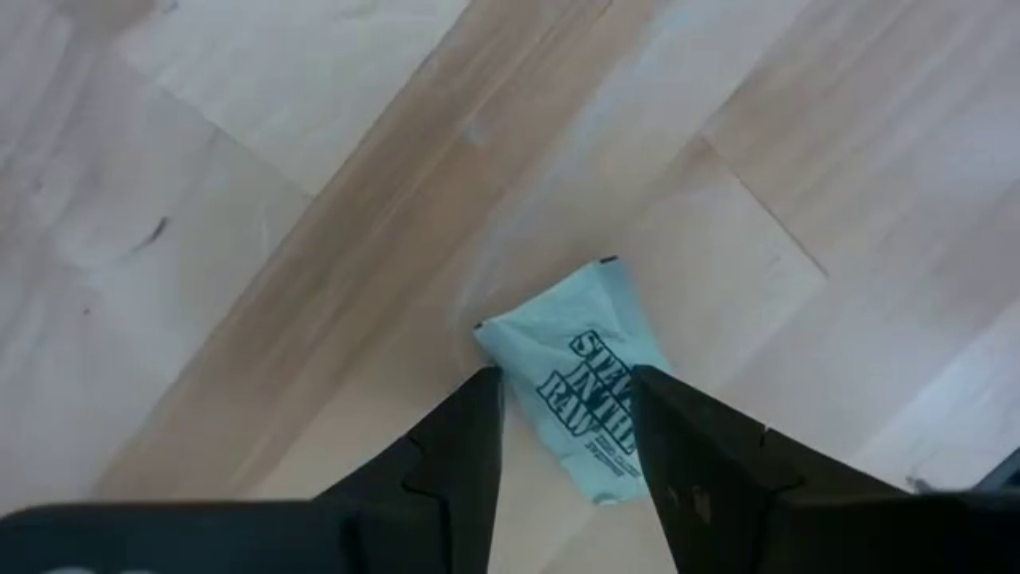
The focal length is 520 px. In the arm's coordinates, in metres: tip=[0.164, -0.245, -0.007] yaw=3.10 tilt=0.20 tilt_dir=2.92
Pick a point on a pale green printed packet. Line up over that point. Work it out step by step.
Pale green printed packet: pixel (582, 391)
Going straight down, the gripper lands at: (561, 382)
Offset right in the image ≈ 0.004 m
Offset up in the image ≈ -0.002 m
Image right, in the arm's axes = (cos(yaw), sin(yaw)) = (cos(3.10), sin(3.10)) = (-0.999, 0.042)
Image up, in the arm's axes = (-sin(yaw), cos(yaw)) = (-0.042, -0.999)
Move = offset right × image right + offset up × image up = 0.004 × (-0.999, 0.042) + (-0.002) × (-0.042, -0.999) = (-0.004, 0.002) m
Target = tip + move = (0.164, -0.245) + (-0.004, 0.002) = (0.160, -0.243) m
Length of the move = √((-0.004)² + 0.002²) = 0.004 m
Lined up already (within 0.02 m)? 0.004 < 0.02, so yes
